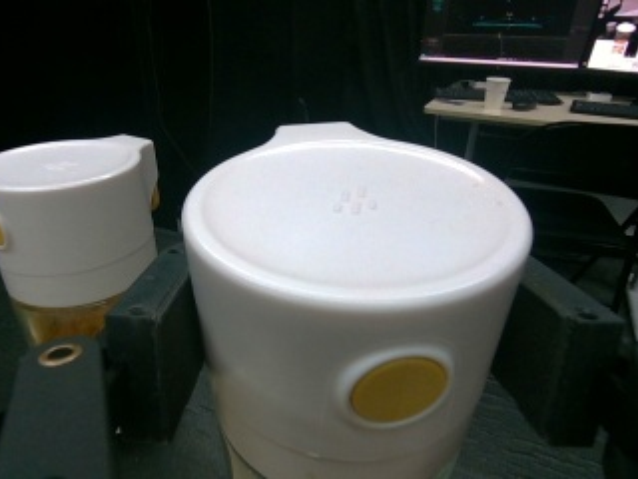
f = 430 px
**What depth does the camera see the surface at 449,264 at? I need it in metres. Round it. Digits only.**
0.06

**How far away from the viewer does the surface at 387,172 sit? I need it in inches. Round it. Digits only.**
3

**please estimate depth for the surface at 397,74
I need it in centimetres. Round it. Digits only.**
197

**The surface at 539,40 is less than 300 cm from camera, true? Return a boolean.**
True

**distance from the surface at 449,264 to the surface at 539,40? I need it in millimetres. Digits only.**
1899

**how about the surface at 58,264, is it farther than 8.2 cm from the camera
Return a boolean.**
True

